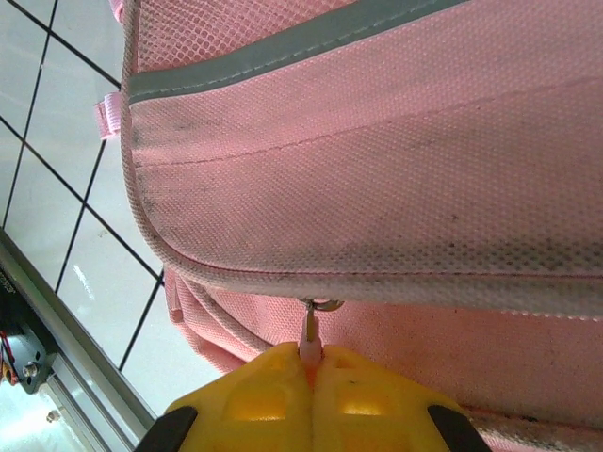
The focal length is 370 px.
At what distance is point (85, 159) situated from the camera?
295 mm

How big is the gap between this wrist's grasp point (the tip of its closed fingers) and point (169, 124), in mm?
86

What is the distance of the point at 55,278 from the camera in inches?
13.16

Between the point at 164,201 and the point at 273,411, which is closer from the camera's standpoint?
the point at 273,411

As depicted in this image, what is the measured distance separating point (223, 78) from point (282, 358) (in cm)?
8.8

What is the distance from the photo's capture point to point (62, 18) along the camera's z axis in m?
0.288

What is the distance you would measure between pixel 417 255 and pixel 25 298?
0.413 metres

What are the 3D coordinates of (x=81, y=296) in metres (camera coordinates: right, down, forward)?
(-0.189, 0.057, 0.317)

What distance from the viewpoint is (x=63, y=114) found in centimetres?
30.1

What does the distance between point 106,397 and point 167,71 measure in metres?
0.303

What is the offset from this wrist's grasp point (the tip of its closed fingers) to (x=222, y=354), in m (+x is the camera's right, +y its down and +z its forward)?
(-0.031, 0.011, 0.042)

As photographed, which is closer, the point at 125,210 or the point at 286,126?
the point at 286,126

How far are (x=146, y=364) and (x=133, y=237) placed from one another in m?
0.099

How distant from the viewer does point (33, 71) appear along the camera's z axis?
31.4 centimetres

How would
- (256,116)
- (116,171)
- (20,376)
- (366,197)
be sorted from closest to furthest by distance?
(366,197), (256,116), (116,171), (20,376)

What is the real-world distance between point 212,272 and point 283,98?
5.7 centimetres

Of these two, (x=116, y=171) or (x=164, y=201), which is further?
(x=116, y=171)

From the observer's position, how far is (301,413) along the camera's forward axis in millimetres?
61

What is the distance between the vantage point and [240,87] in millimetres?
117

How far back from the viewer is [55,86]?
30.3 centimetres

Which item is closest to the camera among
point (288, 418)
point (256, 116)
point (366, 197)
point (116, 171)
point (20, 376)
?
point (288, 418)

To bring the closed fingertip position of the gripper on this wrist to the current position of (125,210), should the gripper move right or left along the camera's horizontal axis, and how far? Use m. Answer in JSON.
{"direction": "left", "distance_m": 0.134}

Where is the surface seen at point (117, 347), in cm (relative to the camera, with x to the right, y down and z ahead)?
(-15.0, 9.6, 30.2)

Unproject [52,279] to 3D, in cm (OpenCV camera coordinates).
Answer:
(-22.8, 4.5, 33.7)

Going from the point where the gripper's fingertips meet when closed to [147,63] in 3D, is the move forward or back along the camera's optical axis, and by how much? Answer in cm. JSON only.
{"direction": "forward", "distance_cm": 3.1}

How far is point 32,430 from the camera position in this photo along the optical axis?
15.13 inches

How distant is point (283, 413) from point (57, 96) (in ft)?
1.120
